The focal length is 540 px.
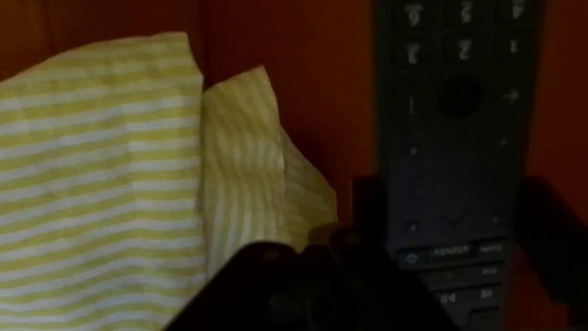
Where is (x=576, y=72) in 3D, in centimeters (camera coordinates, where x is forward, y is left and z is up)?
(38.1, -21.2, 7.0)

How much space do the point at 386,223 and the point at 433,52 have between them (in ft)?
0.164

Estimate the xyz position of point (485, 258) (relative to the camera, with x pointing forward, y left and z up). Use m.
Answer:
(0.156, -0.057, -0.028)

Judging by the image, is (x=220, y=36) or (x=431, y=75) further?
(x=220, y=36)

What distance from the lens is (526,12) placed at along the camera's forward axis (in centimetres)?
12.4

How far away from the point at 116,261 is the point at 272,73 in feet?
0.701

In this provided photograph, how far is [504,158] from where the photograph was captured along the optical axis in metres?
0.142

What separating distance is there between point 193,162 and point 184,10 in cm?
16.6

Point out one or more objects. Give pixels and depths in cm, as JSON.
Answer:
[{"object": "black remote control", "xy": [463, 67], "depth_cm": 13.1}]

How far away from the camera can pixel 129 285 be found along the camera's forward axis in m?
0.231

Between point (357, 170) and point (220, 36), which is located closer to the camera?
point (220, 36)

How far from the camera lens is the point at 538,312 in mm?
443

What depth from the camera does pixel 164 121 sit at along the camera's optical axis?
214 millimetres

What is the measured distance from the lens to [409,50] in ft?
0.422

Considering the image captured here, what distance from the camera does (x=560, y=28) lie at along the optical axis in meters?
0.367

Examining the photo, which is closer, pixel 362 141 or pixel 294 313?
pixel 294 313

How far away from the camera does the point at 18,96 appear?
189 millimetres
